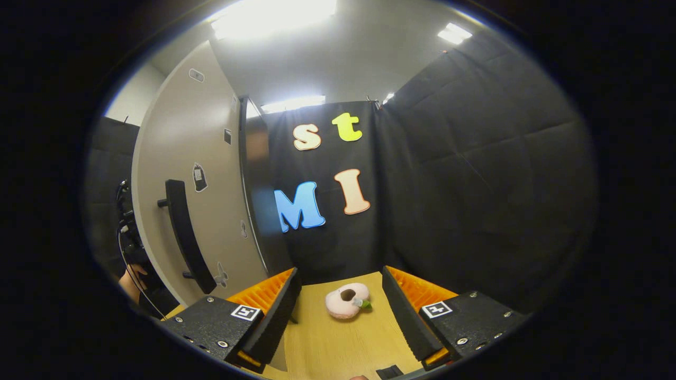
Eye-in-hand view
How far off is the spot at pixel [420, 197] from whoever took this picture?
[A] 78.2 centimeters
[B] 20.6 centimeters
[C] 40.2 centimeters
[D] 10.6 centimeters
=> A
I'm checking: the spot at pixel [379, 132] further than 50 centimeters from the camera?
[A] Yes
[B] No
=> A
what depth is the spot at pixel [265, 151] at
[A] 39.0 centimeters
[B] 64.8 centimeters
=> B
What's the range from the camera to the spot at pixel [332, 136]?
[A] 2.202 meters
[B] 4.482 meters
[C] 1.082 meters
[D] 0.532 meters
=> C
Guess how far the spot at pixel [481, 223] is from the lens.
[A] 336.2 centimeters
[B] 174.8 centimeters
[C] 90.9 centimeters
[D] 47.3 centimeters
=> D
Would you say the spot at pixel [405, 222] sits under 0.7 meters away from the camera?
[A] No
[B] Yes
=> A
